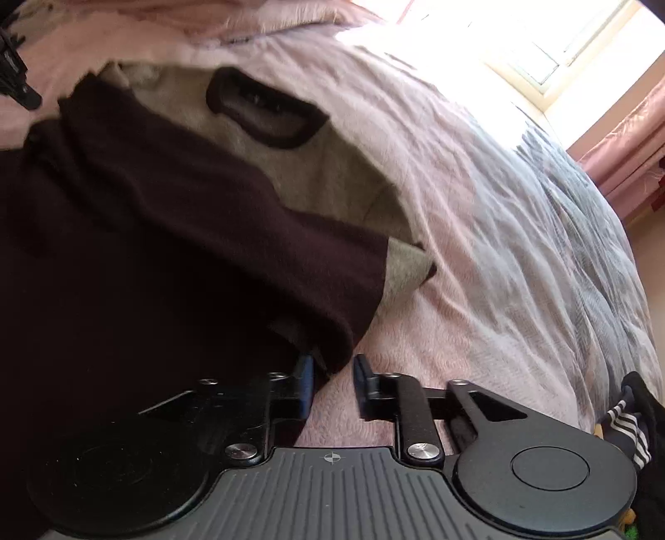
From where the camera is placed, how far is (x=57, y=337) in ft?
0.482

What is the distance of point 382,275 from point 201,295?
5.58 inches

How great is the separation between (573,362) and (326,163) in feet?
1.404

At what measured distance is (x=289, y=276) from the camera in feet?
0.678

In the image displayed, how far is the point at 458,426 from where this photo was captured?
0.072 metres

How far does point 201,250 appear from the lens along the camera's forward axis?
20.0 centimetres

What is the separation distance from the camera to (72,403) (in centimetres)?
13.2

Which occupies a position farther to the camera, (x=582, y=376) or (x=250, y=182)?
(x=582, y=376)

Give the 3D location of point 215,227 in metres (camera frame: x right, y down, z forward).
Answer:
(-0.072, -0.041, 0.210)

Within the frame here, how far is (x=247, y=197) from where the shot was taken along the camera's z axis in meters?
0.244

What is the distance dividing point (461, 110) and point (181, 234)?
68.8cm

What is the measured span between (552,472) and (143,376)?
19.3 centimetres

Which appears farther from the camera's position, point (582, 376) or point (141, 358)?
point (582, 376)

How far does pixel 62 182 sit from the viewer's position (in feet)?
0.631

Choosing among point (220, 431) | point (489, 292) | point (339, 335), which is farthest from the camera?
point (489, 292)

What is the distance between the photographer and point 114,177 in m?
0.207

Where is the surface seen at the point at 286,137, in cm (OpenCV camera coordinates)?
(-3.6, -16.0, 31.4)

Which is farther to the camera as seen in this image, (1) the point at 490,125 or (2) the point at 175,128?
(1) the point at 490,125

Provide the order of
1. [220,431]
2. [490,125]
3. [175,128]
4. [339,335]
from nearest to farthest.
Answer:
[220,431], [339,335], [175,128], [490,125]

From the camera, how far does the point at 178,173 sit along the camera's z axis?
23.7 cm

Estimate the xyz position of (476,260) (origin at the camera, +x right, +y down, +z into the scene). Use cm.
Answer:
(18.6, -3.1, 34.2)

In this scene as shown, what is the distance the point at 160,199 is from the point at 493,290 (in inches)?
13.77

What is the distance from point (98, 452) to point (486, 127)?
0.824 m
